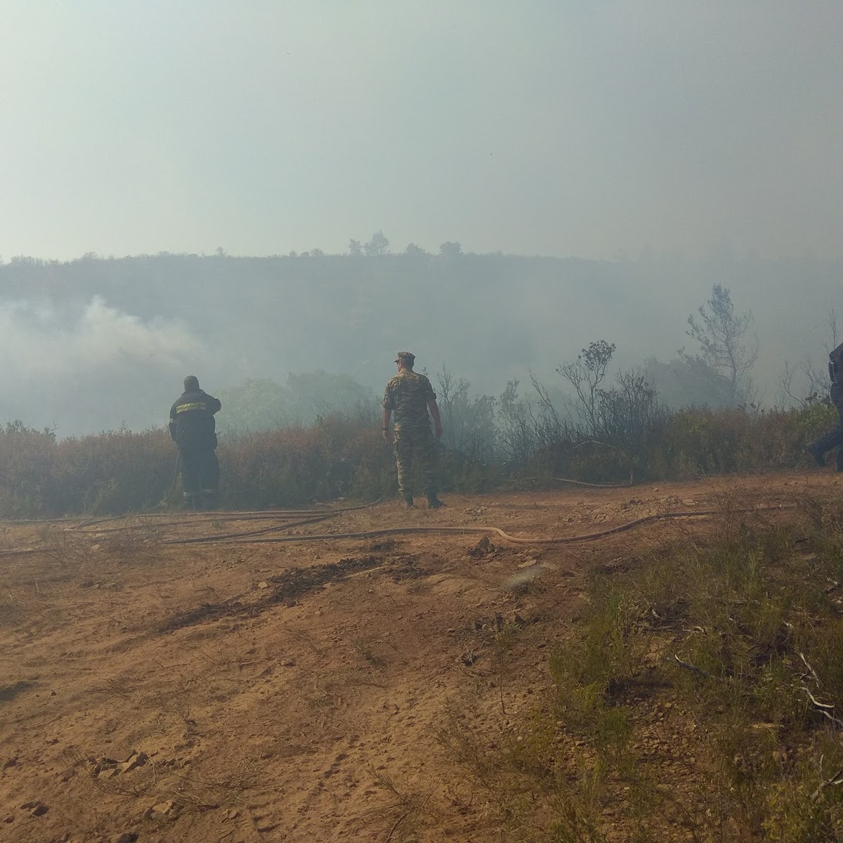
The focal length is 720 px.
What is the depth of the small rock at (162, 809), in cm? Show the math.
Edges: (144, 815), (177, 806)
Real size ≈ 12.8 cm
Size in pixels = √((177 − 144)² + (815 − 806)²) = 34 px
Distance from the camera = focal length × real size ÷ size in pixels = 720 × 12.8 ÷ 34 = 271.1 cm
